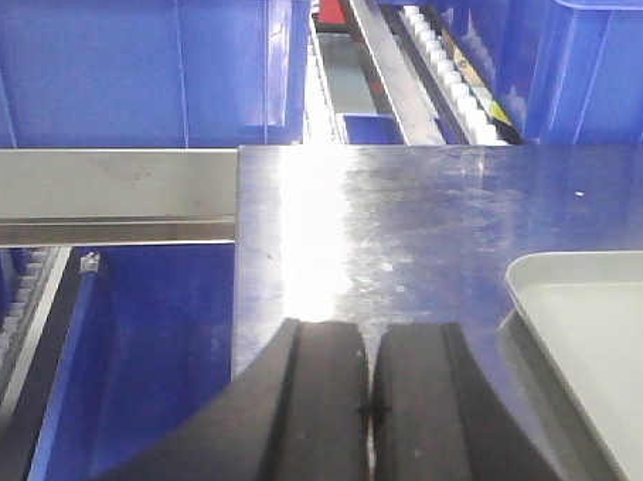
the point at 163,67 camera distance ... 0.556 m
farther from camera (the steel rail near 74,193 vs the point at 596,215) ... The steel rail near 74,193
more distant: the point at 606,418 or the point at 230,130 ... The point at 230,130
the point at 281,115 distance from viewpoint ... 0.595 m
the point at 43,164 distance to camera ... 0.595 m
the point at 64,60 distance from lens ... 0.545 m
